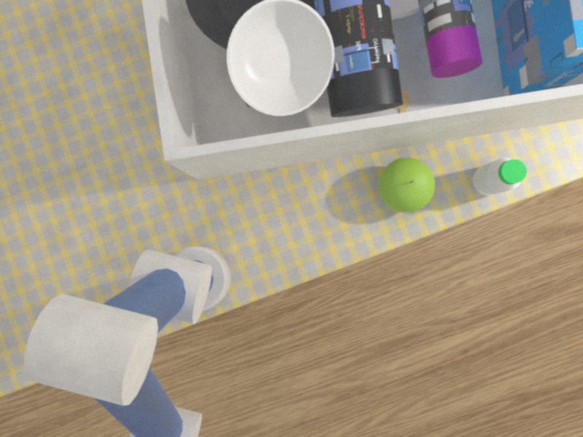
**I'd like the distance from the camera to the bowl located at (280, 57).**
About 24.6 inches

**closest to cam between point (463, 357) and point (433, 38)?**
Point (433, 38)

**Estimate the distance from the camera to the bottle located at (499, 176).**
About 25.6 inches

